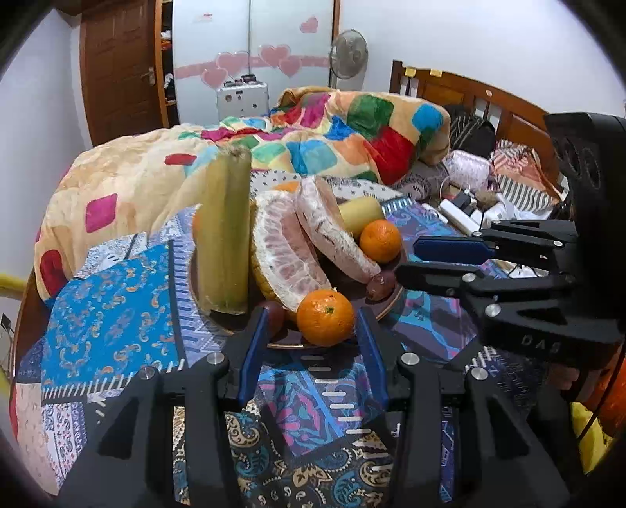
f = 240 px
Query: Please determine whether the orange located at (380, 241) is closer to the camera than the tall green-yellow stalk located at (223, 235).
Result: no
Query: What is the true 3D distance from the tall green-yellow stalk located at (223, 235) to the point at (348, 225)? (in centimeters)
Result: Estimated: 10.7 cm.
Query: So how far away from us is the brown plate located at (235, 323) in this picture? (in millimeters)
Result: Roughly 153 mm from the viewpoint.
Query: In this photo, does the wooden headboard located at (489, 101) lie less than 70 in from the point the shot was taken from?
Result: yes
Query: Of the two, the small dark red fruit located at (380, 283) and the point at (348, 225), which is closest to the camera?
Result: The small dark red fruit located at (380, 283) is the nearer one.
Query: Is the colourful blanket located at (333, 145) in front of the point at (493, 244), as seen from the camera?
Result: no
